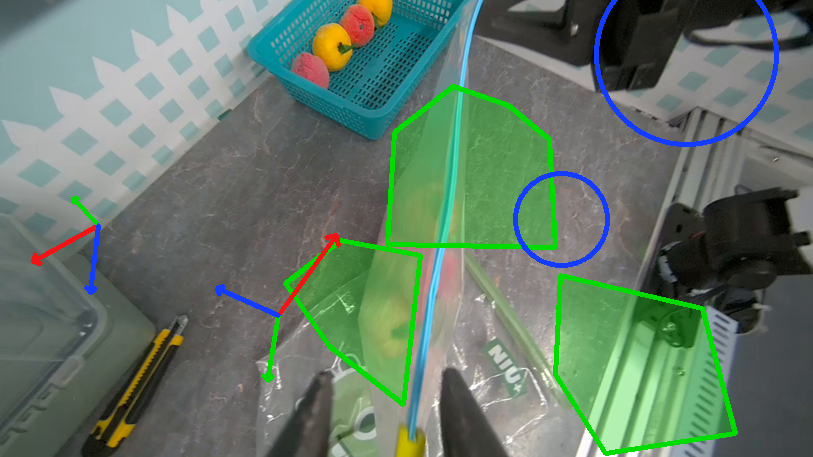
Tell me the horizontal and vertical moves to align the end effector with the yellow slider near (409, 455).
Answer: 0.7cm to the right and 0.9cm down, roughly.
